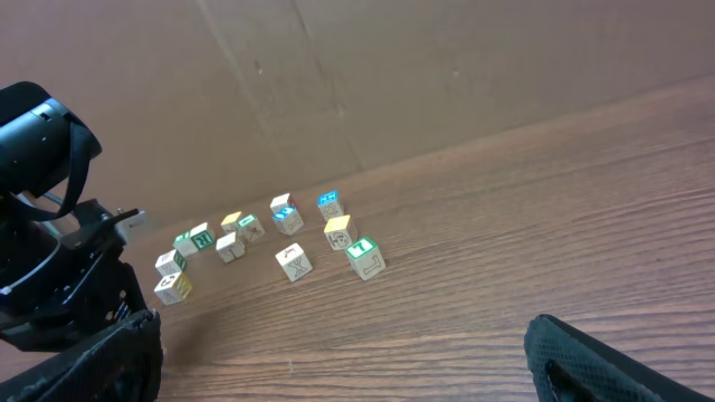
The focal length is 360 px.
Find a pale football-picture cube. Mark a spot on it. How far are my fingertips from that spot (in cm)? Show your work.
Where the fingertips would meet: at (353, 332), depth ≈ 9.5 cm
Pale football-picture cube: at (292, 257), depth ≈ 43.3 cm
Forward = object depth - fingertip depth = 43.3 - 9.5 = 33.8 cm
Right of the fingertips ≈ -7.4 cm
Down from the fingertips ≈ 3.4 cm
Total distance = √(forward² + right² + down²) = √(33.8² + (-7.4)² + 3.4²) = 34.8 cm
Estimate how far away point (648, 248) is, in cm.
29.3
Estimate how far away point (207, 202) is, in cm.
76.2
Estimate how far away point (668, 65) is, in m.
0.491
